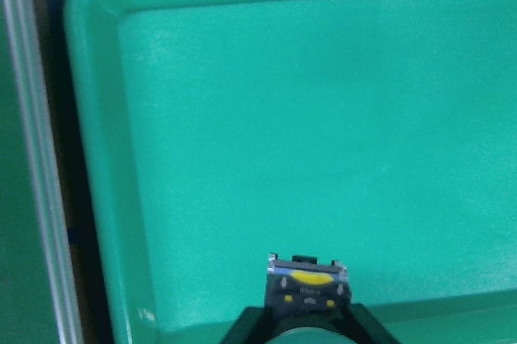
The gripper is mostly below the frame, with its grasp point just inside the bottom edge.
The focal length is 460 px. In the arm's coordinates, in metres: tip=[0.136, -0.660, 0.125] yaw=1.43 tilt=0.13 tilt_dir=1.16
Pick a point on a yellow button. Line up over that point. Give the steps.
Yellow button: pixel (304, 277)
Going straight down, the gripper lands at: (263, 229)
Error right in the image ≈ 0.001 m
Error up in the image ≈ 0.018 m, after correcting for the viewing angle (in raw pixels, the point is below the landing spot)
Image right, in the arm's axes = (cos(yaw), sin(yaw)) = (cos(1.43), sin(1.43)) = (0.140, 0.990)
Image up, in the arm's axes = (-sin(yaw), cos(yaw)) = (-0.990, 0.140)
Move = error right * image right + error up * image up = 0.001 * (0.140, 0.990) + 0.018 * (-0.990, 0.140) = (-0.018, 0.004) m
New position = tip + move = (0.136, -0.660) + (-0.018, 0.004) = (0.118, -0.656) m
Distance to move = sqrt((-0.018)^2 + 0.004^2) = 0.018 m
Lined up to begin with (within 0.02 m)? 0.018 < 0.02, so yes
